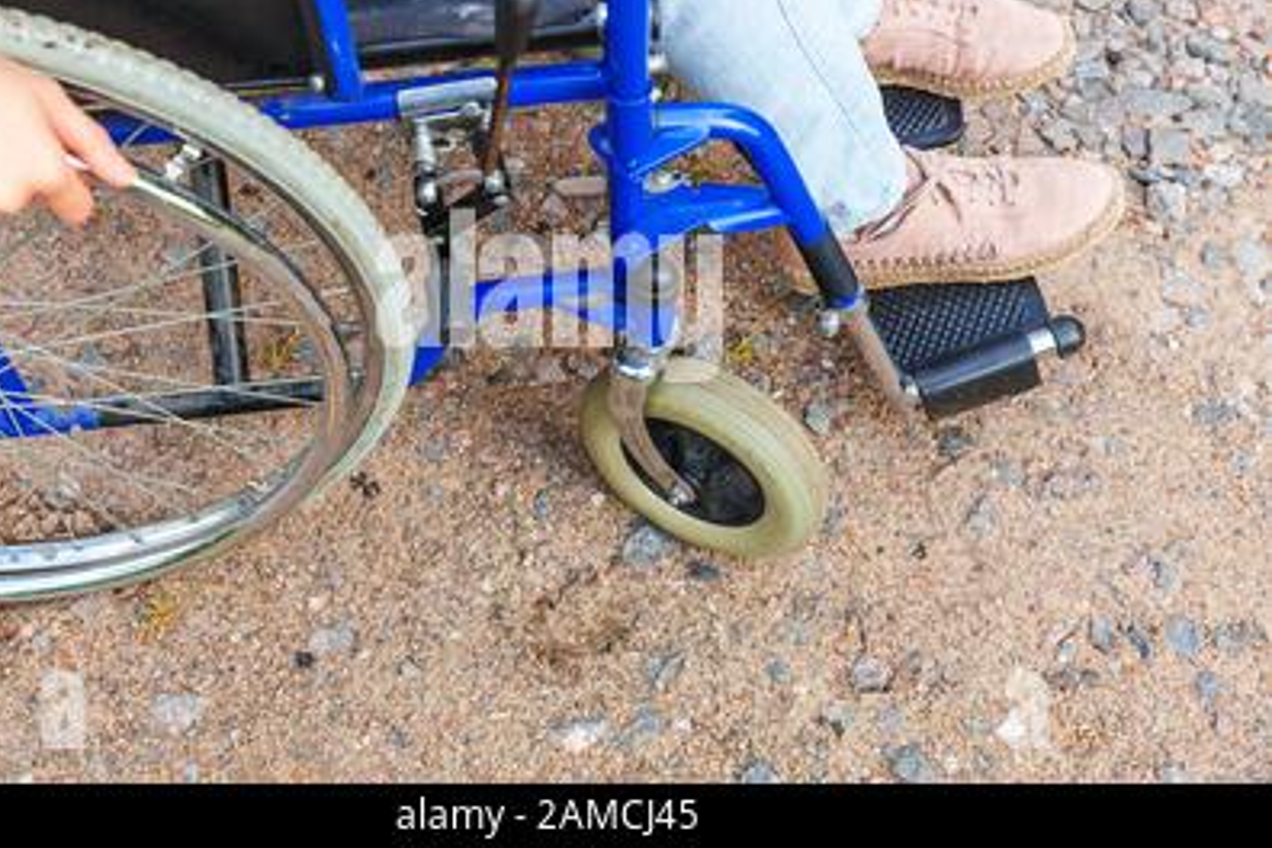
Question: The small front caster wheel at (x=717, y=464) is less than 2.5 meters from camera, true? Write 1 for yes and 0 for no.
Answer: 1

Question: Depth reading at the beige suede sneaker at (x=984, y=223) in meters? Number only.
Answer: 1.90

Question: So how far away from us is the shoe sole at (x=974, y=271) in this picture in meters? Number only.
Answer: 1.92

Question: How far from the beige suede sneaker at (x=984, y=223) is the small front caster wheel at (x=717, y=464) in meters? Number only.
Answer: 0.26

